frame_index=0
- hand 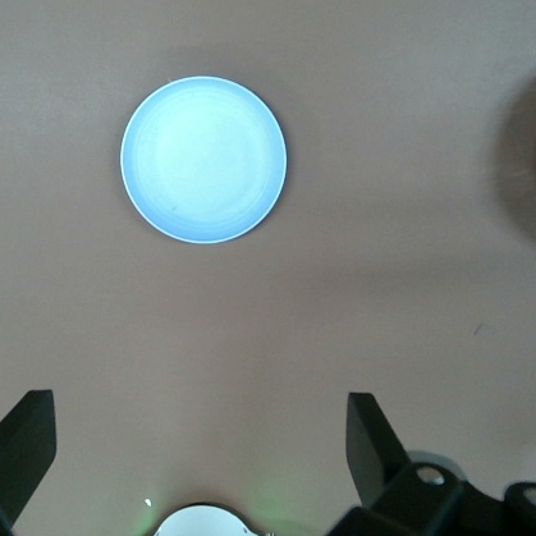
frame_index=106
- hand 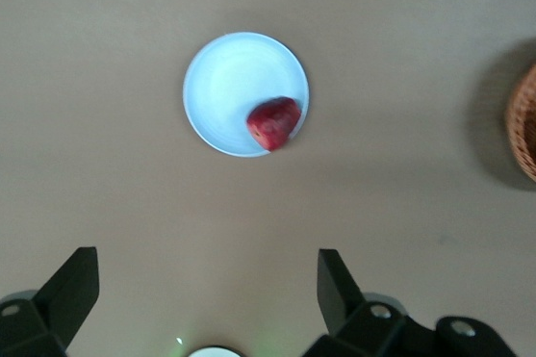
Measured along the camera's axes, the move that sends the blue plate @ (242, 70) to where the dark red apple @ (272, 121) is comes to 1.7 inches right, 3.3 inches down and 1.9 inches back.
